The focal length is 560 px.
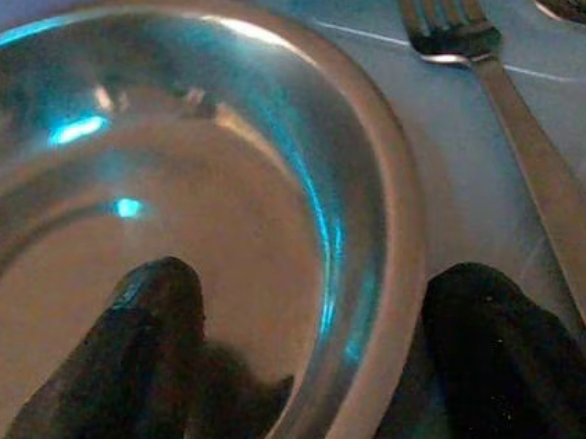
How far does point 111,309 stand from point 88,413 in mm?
22

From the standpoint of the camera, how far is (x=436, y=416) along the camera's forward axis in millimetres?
90

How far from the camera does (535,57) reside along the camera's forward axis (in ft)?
0.452

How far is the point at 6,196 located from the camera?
0.157 meters

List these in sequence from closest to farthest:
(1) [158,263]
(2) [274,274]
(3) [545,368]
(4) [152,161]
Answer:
(3) [545,368], (1) [158,263], (2) [274,274], (4) [152,161]

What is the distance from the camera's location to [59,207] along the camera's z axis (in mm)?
156

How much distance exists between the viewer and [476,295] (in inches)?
3.29

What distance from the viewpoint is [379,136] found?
10.5 centimetres

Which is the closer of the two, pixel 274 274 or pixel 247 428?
pixel 247 428

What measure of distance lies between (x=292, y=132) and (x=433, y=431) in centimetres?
7.2

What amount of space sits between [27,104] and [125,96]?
0.094 ft

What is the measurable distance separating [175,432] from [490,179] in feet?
0.258

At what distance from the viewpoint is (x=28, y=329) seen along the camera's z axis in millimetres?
135

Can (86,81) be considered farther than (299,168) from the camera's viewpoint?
Yes

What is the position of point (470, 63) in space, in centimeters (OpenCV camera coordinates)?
(4.3, -3.8, 14.2)

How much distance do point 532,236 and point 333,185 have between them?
0.039 meters

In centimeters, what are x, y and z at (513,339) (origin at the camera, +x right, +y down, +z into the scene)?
(2.8, 1.5, 7.2)

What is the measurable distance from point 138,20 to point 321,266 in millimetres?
82

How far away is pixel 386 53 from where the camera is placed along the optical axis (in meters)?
0.159

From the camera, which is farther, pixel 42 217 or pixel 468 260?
pixel 42 217

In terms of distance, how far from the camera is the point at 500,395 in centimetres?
7.3

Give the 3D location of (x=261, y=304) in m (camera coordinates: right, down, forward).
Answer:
(-0.006, 0.018, 0.117)

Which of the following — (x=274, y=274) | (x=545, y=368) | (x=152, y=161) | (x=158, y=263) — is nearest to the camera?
(x=545, y=368)
